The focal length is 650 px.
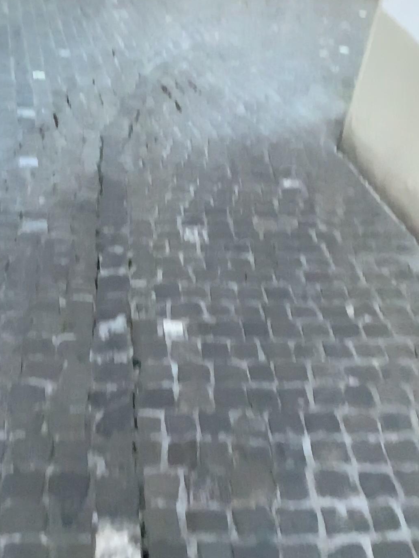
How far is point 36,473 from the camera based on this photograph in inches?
63.4

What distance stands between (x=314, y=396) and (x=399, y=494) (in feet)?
1.27

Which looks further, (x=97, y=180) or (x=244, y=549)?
(x=97, y=180)

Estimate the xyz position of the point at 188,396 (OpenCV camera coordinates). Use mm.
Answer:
(-60, 345, 1913)

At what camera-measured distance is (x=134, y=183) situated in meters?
3.16

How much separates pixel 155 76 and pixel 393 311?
3136 millimetres

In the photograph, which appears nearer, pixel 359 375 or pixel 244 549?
pixel 244 549

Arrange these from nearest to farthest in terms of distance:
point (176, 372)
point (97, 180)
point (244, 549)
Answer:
point (244, 549) → point (176, 372) → point (97, 180)

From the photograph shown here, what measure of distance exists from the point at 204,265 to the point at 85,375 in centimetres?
77

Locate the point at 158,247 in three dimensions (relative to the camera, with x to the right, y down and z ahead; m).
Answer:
(-0.21, -0.13, 2.64)

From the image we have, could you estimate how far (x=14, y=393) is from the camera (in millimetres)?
1840

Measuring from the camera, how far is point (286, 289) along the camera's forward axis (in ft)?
8.01

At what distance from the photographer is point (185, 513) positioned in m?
1.56

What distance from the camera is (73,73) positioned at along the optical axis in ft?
15.2

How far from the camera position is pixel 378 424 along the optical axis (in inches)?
73.6

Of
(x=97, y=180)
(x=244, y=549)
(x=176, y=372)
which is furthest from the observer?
(x=97, y=180)

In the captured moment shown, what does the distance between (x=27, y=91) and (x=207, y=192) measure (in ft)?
5.73

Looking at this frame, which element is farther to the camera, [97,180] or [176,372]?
[97,180]

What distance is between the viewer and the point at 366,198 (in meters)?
3.19

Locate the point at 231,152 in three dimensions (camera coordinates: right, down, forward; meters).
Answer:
(0.12, -0.71, 3.63)

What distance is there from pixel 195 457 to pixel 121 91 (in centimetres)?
329

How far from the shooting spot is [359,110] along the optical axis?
3.32 m

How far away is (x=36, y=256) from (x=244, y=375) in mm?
981
